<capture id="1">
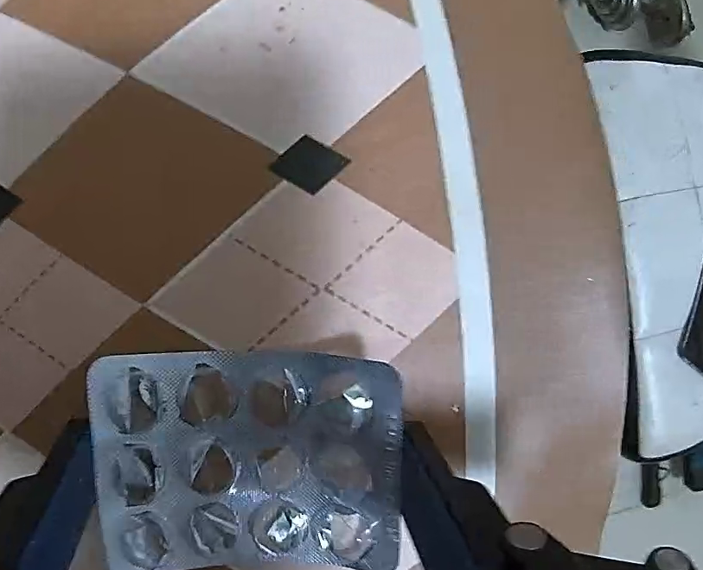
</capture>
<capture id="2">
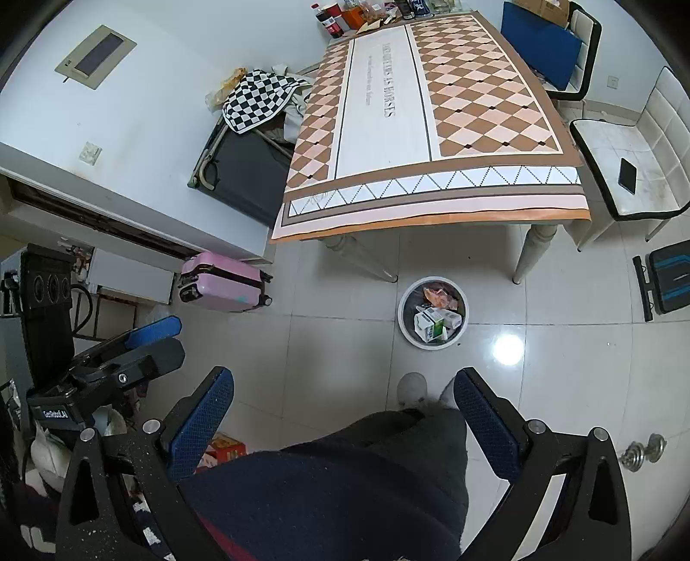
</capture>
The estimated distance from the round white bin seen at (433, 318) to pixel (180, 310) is 211.3 centimetres.
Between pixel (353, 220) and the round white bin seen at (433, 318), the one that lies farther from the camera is the round white bin seen at (433, 318).
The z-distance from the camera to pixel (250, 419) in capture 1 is 10.0 centimetres.
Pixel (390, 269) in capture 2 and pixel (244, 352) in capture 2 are 103.9 centimetres apart.
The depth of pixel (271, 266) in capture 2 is 158.1 centimetres.
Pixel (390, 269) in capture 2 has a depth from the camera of 110.3 centimetres.
